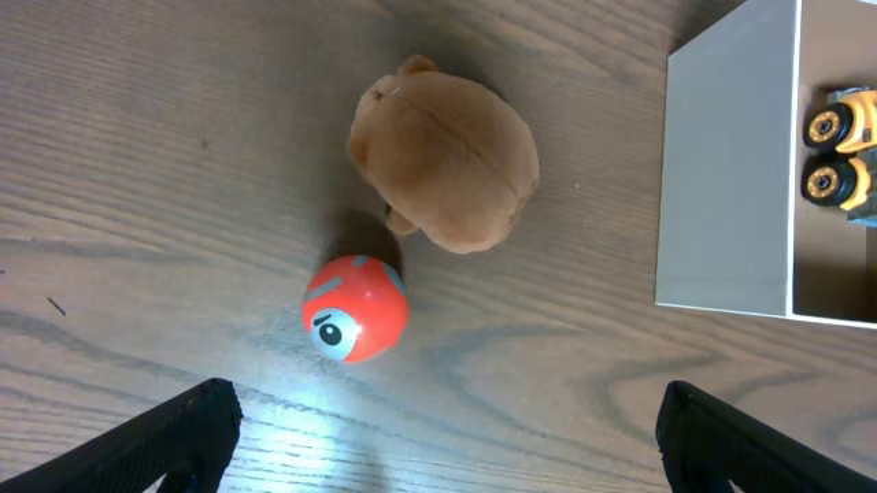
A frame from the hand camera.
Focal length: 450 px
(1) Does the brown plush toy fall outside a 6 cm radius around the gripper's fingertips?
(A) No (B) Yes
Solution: B
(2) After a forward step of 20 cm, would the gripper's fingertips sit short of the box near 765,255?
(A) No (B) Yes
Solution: A
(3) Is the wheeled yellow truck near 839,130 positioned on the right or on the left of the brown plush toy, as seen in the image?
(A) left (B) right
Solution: B
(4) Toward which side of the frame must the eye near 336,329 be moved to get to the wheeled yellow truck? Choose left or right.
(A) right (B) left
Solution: A
